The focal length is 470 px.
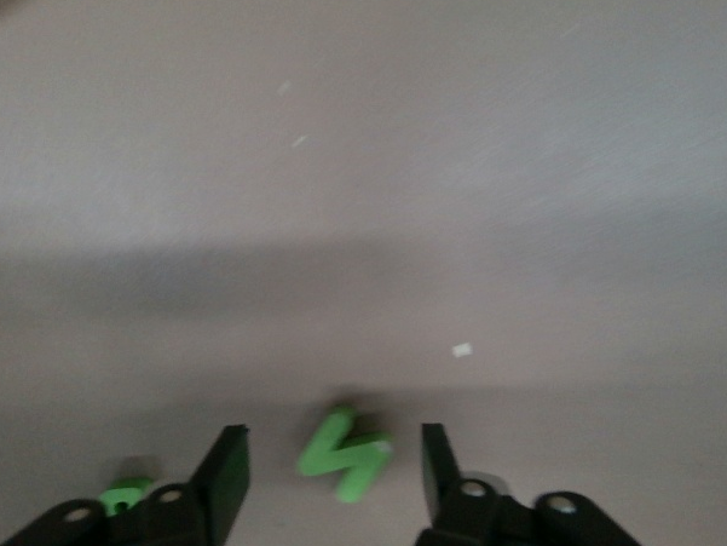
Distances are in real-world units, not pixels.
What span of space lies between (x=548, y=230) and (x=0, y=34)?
9.50 inches

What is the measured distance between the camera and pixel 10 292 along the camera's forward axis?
0.673 feet

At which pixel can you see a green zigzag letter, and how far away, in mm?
(347, 455), 190 mm

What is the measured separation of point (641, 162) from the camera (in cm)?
18.3

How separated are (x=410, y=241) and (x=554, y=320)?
6.7 cm

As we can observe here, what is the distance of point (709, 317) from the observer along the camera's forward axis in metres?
0.19

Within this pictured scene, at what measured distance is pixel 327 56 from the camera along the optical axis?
187 mm

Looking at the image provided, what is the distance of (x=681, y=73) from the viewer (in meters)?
0.18

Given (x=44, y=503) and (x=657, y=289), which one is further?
(x=44, y=503)

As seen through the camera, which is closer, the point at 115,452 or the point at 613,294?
the point at 613,294

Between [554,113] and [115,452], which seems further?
[115,452]

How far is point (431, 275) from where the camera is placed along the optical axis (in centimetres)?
19.2

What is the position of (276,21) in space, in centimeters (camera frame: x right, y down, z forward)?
(-3.5, -10.1, 18.7)

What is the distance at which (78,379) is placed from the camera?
20.6 centimetres

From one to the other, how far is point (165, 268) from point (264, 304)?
1.79 inches

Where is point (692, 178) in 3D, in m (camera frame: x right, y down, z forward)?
(0.129, -0.037, 0.182)

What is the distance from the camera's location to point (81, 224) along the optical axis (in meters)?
0.20

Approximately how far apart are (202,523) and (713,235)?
8.06 inches
